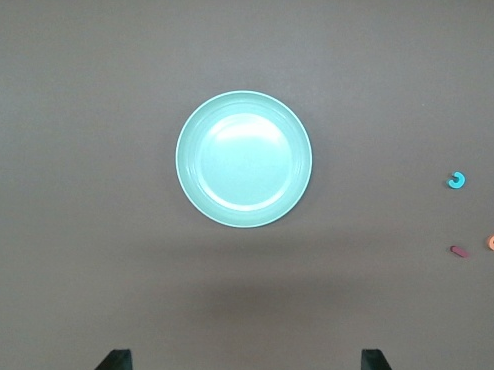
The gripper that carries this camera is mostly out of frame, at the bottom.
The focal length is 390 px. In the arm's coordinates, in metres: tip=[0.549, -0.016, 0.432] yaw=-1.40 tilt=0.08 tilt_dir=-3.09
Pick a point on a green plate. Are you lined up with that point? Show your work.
Green plate: pixel (243, 151)
Going straight down, the gripper lands at: (268, 203)
Gap right in the image ≈ -0.035 m
Gap up in the image ≈ 0.079 m
Image right, in the arm's axes = (cos(yaw), sin(yaw)) = (cos(-1.40), sin(-1.40)) = (0.170, -0.985)
Image up, in the arm's axes = (-sin(yaw), cos(yaw)) = (0.985, 0.170)
Move = gap right × image right + gap up × image up = -0.035 × (0.170, -0.985) + 0.079 × (0.985, 0.170) = (0.072, 0.048) m
New position = tip + move = (0.549, -0.016) + (0.072, 0.048) = (0.621, 0.032) m
Distance to move = √(0.072² + 0.048²) = 0.087 m
Lined up (within 0.02 m)? 0.087 ≥ 0.02, so no
